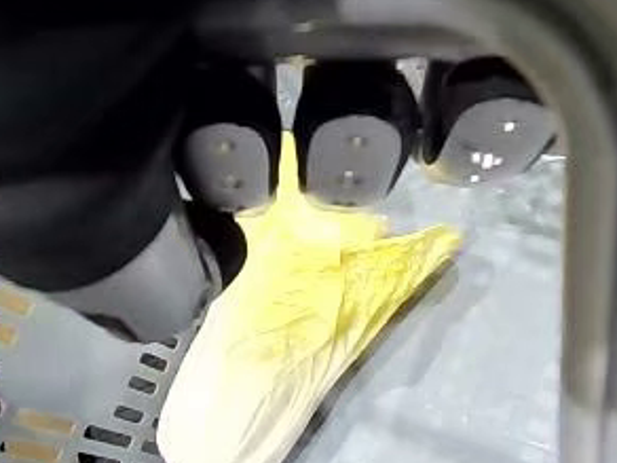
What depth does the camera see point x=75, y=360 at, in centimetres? around 29.9 cm
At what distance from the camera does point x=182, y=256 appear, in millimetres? around 94 mm
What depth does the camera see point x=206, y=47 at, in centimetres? around 6.8 cm
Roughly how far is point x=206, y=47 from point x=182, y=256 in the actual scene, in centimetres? around 3.6 cm
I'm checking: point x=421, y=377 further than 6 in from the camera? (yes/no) yes
